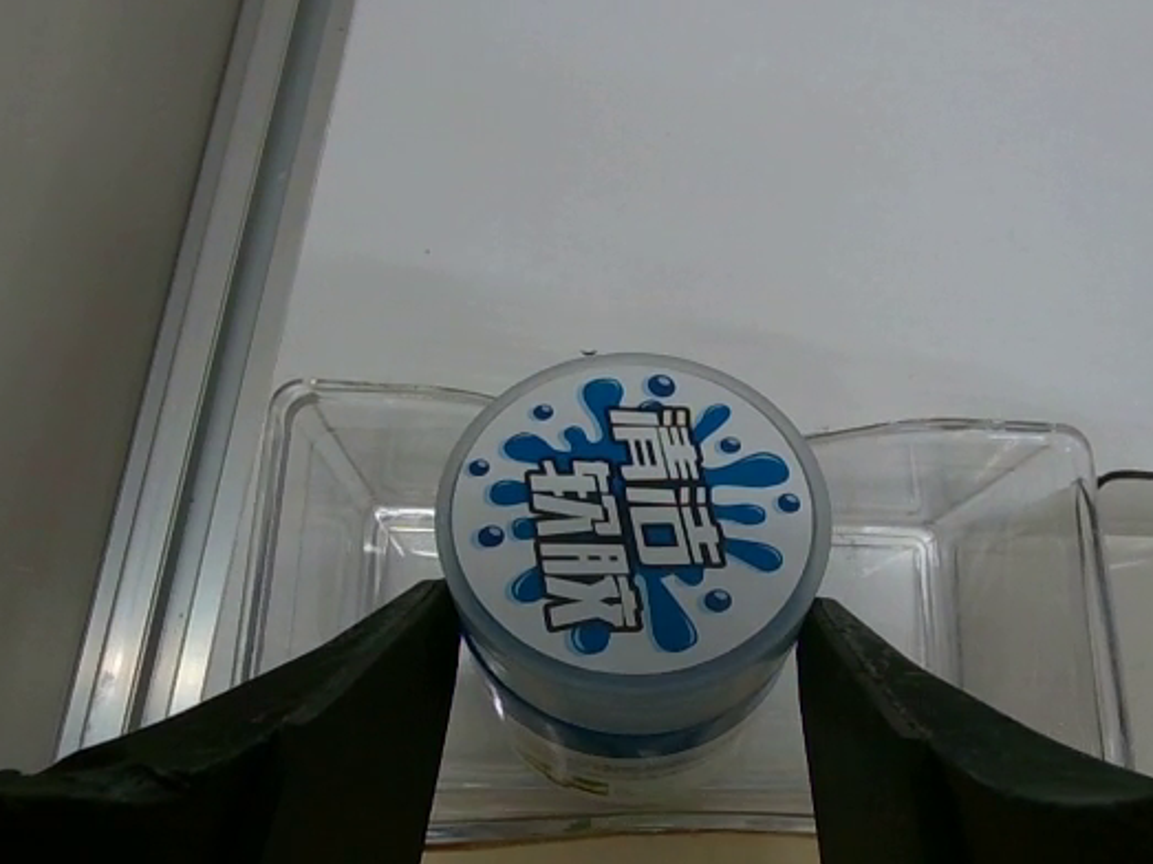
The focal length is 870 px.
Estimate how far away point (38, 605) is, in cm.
22.2
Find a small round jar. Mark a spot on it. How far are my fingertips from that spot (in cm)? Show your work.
Where the fingertips would meet: pixel (626, 616), depth ≈ 14.9 cm
Small round jar: pixel (633, 523), depth ≈ 12.9 cm
Forward = object depth − fingertip depth = 12.9 − 14.9 = -2.0 cm
Right of the fingertips ≈ 0.2 cm
Down from the fingertips ≈ -1.6 cm
Total distance = √(forward² + right² + down²) = √((-2.0)² + 0.2² + (-1.6)²) = 2.6 cm
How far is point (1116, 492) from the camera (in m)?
0.186
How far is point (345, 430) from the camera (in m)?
0.176
